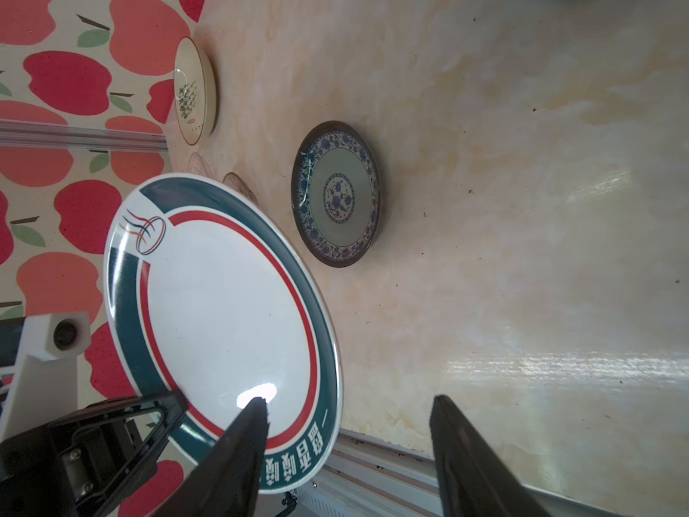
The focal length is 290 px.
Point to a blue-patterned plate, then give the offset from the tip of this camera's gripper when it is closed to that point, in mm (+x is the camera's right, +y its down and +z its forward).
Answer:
[336,194], offset (-9, -118, 241)

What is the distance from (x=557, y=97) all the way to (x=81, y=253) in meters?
0.937

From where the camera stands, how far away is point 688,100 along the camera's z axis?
0.141m

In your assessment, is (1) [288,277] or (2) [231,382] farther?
(2) [231,382]

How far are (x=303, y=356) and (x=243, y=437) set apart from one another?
8.0cm

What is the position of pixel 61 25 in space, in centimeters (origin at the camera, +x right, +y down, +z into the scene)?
(-50.1, -38.5, 50.2)

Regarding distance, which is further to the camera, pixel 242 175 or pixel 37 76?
pixel 37 76

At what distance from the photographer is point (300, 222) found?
0.379 meters

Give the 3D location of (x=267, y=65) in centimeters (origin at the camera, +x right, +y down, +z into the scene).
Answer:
(-11.0, -25.7, 40.2)

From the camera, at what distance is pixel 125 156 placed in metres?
0.810

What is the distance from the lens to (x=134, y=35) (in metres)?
0.551

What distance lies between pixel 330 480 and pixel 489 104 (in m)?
0.513

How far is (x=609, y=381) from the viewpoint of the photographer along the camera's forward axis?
18.6 centimetres

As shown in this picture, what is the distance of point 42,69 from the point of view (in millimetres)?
564

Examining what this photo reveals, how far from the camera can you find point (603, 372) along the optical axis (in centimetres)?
18.6

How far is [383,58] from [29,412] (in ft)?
1.229

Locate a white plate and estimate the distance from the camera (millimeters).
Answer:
(221, 313), 183 millimeters

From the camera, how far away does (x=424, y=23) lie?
0.230 meters

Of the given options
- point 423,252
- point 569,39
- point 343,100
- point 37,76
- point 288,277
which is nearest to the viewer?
point 288,277
